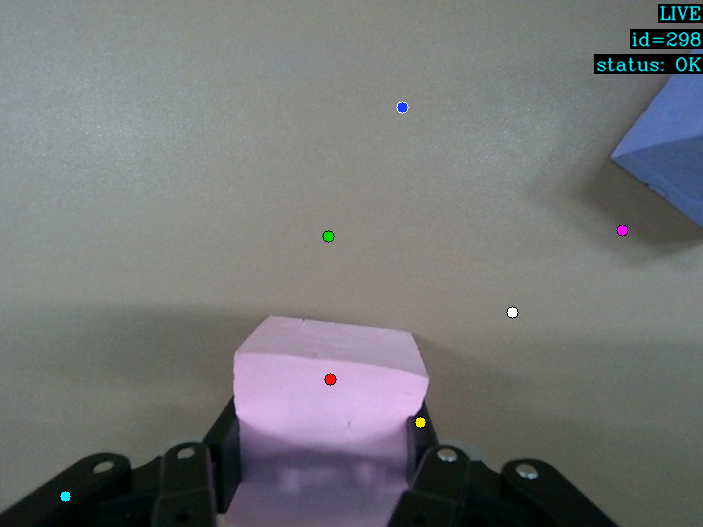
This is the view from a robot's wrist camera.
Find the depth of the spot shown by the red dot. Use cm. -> Approximately 13.0 centimetres
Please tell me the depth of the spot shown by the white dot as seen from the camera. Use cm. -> Approximately 18.7 centimetres
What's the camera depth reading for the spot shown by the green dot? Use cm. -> Approximately 18.7 centimetres
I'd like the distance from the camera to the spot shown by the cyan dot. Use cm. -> Approximately 9.7 centimetres
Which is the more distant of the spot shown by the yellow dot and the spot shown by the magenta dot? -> The spot shown by the magenta dot
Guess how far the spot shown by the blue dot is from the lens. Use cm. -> Approximately 18.2 centimetres
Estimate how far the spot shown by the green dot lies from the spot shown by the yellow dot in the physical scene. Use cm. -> Approximately 8.8 centimetres
